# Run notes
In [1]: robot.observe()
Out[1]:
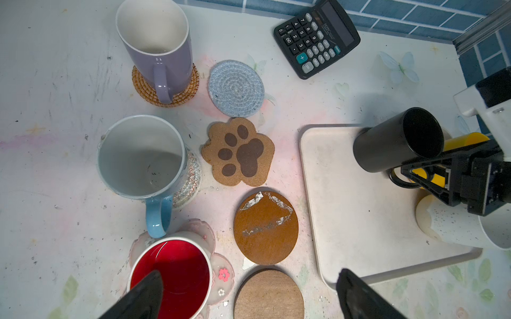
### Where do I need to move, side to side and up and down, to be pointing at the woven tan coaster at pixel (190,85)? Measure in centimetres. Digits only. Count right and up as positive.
-9.9, +7.5

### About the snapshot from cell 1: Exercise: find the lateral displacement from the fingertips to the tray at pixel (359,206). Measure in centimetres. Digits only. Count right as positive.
+21.7

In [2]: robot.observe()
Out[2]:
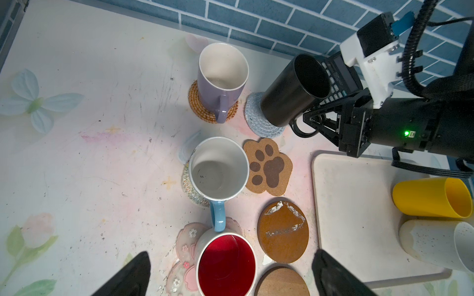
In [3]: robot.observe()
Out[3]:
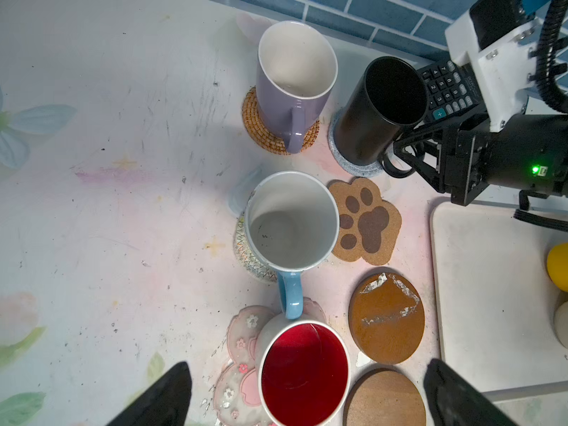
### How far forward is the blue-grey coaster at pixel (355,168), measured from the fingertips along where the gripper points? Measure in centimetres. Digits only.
29.0

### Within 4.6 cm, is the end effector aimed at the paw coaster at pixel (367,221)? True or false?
false

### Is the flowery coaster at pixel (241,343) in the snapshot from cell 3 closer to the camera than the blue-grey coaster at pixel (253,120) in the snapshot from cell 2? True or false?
true

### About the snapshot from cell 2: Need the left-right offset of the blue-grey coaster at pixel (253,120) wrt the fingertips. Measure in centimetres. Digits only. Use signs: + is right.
+5.4

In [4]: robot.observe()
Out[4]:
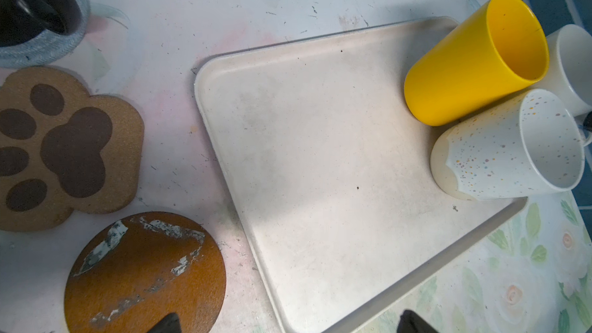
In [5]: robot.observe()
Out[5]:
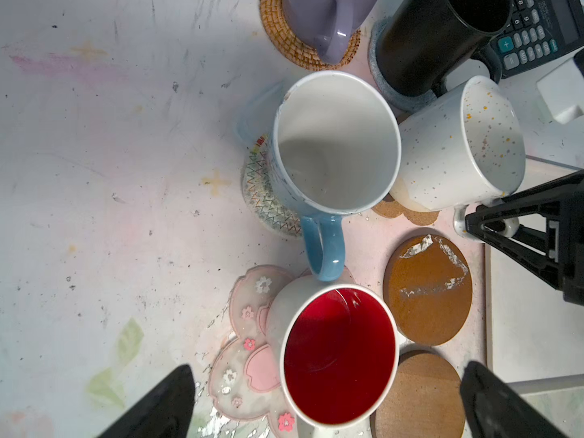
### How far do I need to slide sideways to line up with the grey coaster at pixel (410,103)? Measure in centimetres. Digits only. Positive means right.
+10.0

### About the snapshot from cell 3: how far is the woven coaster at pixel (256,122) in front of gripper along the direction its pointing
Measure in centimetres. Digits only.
28.9

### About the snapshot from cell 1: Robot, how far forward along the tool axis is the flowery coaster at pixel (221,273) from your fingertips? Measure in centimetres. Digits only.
11.9

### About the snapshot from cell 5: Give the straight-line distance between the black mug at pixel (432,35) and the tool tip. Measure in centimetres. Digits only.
25.9

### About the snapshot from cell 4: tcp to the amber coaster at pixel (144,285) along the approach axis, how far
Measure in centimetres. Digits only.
6.1

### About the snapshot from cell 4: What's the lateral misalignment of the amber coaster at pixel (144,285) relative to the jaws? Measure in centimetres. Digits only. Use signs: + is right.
-10.8

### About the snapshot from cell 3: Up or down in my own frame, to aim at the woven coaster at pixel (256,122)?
up

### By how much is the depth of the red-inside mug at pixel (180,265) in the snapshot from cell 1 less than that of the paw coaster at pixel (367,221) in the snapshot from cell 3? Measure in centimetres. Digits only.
8.5

